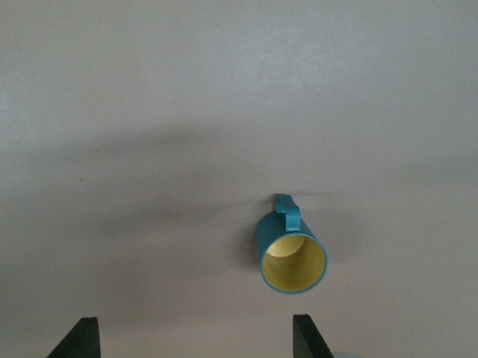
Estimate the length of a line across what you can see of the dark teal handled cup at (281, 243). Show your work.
Real size ≈ 11.4 cm
Edges: (264, 217), (310, 289)
Size in pixels = sqrt((310 - 264)^2 + (289 - 217)^2) = 85 px
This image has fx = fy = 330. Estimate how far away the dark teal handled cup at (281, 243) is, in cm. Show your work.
Distance = focal length * real size / size in pixels = 330 * 11.4 / 85 = 44.3 cm
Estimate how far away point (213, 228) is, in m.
0.484
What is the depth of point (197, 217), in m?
0.479
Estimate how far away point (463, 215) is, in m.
0.469
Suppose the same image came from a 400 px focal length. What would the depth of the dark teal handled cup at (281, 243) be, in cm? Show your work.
Distance = focal length * real size / size in pixels = 400 * 11.4 / 85 = 53.6 cm
